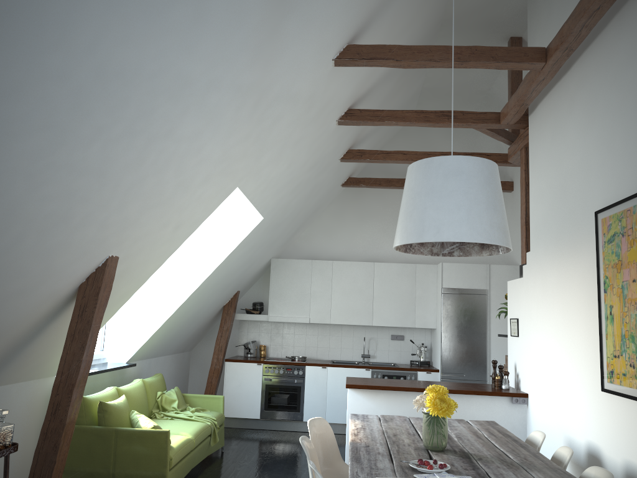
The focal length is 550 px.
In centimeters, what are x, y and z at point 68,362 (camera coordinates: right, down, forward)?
(-162, 80, 357)

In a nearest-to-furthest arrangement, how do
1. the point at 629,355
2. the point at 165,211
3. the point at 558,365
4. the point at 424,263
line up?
1. the point at 629,355
2. the point at 165,211
3. the point at 558,365
4. the point at 424,263

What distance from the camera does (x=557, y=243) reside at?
14.8ft

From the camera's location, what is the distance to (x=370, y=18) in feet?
14.0

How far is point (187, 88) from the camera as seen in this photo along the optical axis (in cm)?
293

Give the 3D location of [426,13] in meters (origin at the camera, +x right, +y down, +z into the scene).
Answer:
(1.04, -2.18, 5.33)

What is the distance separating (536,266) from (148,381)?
4024 mm

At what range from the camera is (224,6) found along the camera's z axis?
266cm

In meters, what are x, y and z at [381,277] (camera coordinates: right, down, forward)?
(0.90, 0.56, 7.92)

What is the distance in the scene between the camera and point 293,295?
7.96m

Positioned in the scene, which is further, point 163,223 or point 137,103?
point 163,223

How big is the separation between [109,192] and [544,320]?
365 centimetres

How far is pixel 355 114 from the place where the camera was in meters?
5.55

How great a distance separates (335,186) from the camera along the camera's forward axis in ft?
26.1

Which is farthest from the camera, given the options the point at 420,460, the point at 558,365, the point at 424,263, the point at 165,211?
the point at 424,263

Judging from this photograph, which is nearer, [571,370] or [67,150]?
[67,150]

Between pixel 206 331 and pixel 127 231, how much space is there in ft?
15.7

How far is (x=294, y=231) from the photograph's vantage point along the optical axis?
7.96 meters

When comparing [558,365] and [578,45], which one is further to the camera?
[558,365]

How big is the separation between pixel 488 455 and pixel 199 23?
2.75m

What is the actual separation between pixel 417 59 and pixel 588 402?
9.08ft

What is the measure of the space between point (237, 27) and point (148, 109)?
2.07 feet

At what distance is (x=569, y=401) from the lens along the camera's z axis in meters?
4.14
